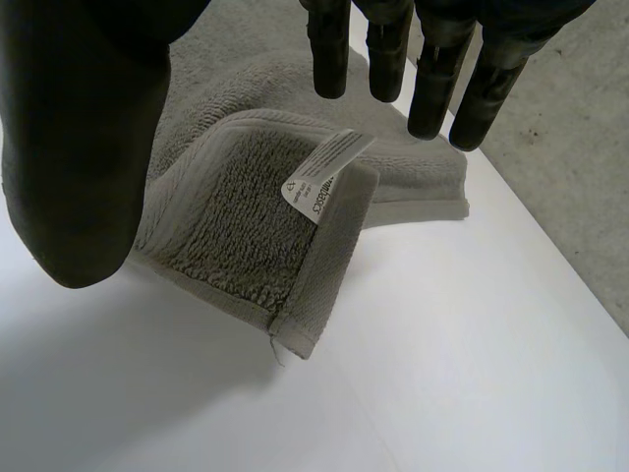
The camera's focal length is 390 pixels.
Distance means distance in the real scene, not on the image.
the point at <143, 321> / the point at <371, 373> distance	13.1 centimeters.
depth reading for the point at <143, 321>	17.0 centimeters.
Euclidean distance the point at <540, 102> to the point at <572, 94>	4.2 centimeters.
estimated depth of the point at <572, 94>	56.1 centimeters.
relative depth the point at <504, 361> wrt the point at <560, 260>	-26.8 centimeters.
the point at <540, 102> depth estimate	58.9 centimeters.
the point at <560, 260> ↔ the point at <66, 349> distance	64.9 centimeters.
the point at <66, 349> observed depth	14.9 centimeters.
